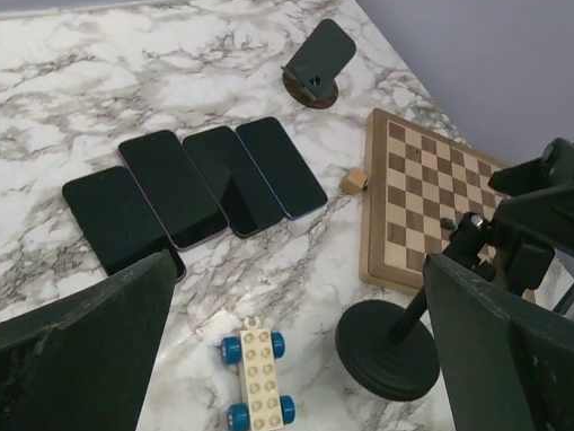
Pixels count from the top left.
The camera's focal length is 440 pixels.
depth of pixel (388, 27)
About 34.0 inches

Between pixel (448, 142) and pixel (302, 154), which is further from where the shot was taken?
Pixel (448, 142)

Does pixel (246, 85) or pixel (144, 269) sit farther from the camera?
Pixel (246, 85)

